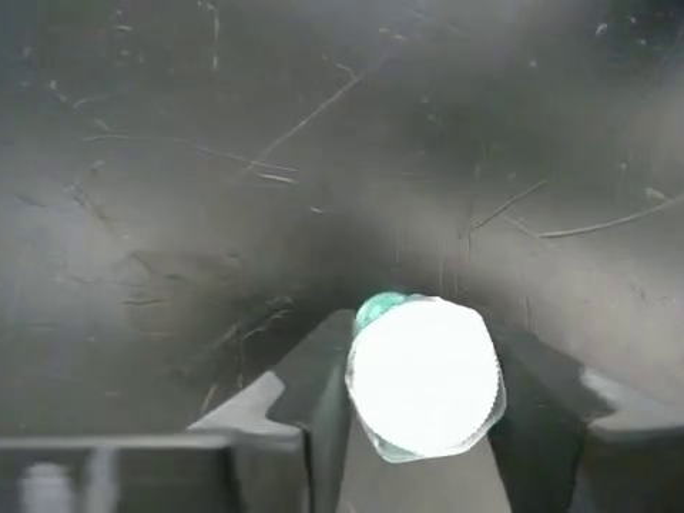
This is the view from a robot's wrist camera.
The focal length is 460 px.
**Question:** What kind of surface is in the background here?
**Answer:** A scratched, dark grey surface

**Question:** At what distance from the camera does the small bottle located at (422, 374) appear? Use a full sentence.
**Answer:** Along the camera's viewing axis, the small bottle located at (422, 374) is 0.077 m out.

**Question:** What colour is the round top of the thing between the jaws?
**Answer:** The round top is bright white.

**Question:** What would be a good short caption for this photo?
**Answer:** Gripper holding a white-capped container

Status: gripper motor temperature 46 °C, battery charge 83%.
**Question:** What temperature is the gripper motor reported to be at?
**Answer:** The gripper motor is reported to be at 46 °C.

